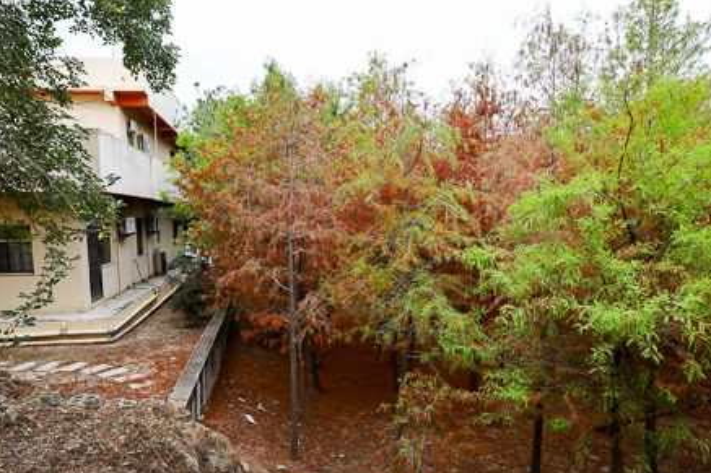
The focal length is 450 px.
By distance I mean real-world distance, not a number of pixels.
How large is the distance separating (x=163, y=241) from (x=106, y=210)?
686 inches

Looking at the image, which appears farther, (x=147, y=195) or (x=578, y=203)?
(x=147, y=195)

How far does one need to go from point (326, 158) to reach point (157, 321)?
7.79 metres

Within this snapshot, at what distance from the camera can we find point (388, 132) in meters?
7.23

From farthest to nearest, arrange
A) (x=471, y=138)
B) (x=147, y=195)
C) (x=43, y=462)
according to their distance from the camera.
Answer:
1. (x=147, y=195)
2. (x=471, y=138)
3. (x=43, y=462)

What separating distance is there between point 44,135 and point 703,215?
6.82 m

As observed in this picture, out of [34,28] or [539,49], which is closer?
[34,28]

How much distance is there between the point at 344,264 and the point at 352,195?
3.39 feet

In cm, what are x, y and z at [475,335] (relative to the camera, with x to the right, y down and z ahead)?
(150, 126, 565)

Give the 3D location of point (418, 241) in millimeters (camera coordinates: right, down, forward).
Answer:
(804, 76, 5863)

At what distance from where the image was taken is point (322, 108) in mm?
8039

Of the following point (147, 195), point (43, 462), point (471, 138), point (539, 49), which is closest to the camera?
point (43, 462)

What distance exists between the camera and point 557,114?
8.68 metres

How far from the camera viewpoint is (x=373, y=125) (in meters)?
8.21

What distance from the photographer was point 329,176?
692 centimetres

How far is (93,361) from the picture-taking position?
793 cm

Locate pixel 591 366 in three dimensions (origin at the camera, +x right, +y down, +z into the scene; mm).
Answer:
(2656, 1486, 5161)

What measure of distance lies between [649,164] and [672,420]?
2.78 metres

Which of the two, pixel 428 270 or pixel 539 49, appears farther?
pixel 539 49

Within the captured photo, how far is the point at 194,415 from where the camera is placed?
6.41 meters

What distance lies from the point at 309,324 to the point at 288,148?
2.74m

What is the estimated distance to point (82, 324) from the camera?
9254 mm

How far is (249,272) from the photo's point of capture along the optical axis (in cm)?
716
